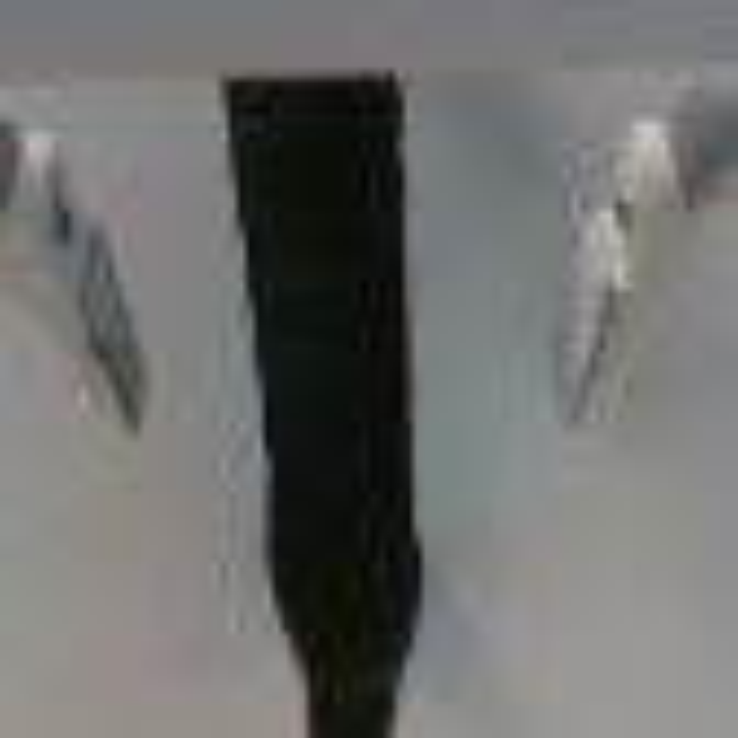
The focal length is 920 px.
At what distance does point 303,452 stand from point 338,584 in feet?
0.091

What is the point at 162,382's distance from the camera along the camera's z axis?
0.815 feet

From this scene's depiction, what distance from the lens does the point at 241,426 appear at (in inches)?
9.87

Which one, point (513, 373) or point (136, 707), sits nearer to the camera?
point (513, 373)

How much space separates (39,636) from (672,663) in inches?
7.27

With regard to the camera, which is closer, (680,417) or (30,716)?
(680,417)

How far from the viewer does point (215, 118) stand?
0.746ft

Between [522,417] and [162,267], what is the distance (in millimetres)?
102

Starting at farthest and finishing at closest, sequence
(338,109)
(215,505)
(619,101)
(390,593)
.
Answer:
1. (215,505)
2. (619,101)
3. (390,593)
4. (338,109)

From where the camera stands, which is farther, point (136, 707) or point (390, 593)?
point (136, 707)

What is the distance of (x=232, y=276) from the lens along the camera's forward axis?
0.237 meters

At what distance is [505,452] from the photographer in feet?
0.813

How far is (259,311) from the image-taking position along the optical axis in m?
0.165

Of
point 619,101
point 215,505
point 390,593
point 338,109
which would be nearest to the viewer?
point 338,109

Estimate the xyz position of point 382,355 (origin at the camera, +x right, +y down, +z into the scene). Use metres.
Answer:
(0.001, -0.003, 0.166)

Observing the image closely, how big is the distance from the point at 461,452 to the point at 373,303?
96 mm

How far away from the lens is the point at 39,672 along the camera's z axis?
28.2cm

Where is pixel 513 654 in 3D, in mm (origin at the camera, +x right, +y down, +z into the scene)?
(39, 82, 268)

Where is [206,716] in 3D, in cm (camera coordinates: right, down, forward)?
(-5.2, 10.5, 28.2)

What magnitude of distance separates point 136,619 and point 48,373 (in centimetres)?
7.8

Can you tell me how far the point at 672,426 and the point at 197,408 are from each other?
12.6 cm

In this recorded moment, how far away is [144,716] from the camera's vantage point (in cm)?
28.4

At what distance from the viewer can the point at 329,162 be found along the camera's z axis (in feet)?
0.500
